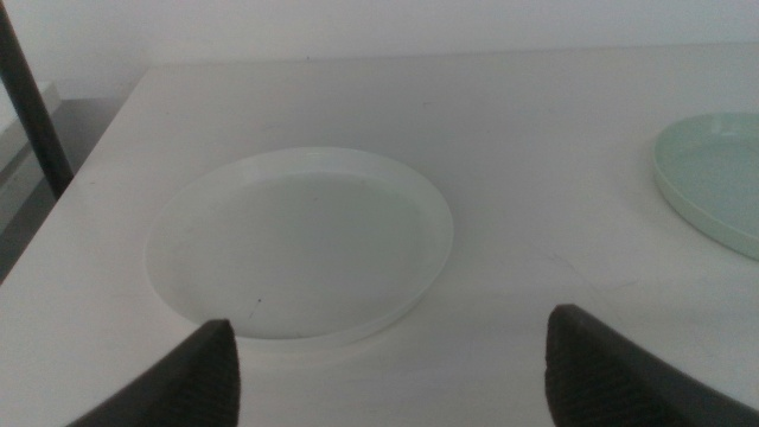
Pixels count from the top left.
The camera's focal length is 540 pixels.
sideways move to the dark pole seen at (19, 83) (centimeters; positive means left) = +24.6
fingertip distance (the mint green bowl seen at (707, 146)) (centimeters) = 42.0
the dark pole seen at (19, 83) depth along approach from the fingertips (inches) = 10.6
